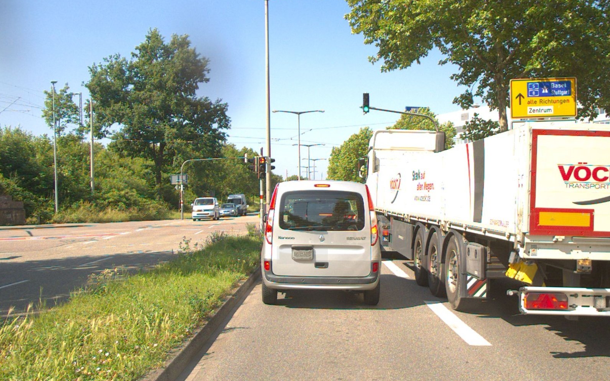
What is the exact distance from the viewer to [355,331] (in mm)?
7969

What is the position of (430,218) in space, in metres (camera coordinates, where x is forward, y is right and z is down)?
(10.53, 2.14, 0.46)

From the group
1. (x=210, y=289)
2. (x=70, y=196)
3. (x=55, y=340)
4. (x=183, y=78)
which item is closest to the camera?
(x=55, y=340)

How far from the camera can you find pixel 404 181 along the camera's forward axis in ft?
43.1

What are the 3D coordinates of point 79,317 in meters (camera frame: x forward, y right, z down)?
(6.60, -2.38, 1.29)

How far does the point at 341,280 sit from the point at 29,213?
42.7 meters

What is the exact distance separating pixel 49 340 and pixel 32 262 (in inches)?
536

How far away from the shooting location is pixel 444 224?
9.28m

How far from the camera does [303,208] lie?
1059cm

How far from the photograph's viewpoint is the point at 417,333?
23.6 ft

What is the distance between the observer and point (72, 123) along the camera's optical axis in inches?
2329

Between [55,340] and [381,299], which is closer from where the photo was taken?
[55,340]

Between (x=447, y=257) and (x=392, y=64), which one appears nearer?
(x=447, y=257)

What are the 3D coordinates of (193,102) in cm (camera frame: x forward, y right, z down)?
(7633, -1367, -1026)

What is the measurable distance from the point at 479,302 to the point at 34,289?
814 centimetres

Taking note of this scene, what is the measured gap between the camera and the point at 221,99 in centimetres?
7806

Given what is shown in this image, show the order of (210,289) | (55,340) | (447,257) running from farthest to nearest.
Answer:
(447,257)
(210,289)
(55,340)

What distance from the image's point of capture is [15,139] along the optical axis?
49215 mm

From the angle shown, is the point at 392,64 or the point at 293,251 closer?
the point at 293,251

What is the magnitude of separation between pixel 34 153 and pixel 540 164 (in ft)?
174

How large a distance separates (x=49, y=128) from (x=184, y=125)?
20.9 meters

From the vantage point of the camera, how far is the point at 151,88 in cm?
7467

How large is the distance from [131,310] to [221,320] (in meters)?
1.41
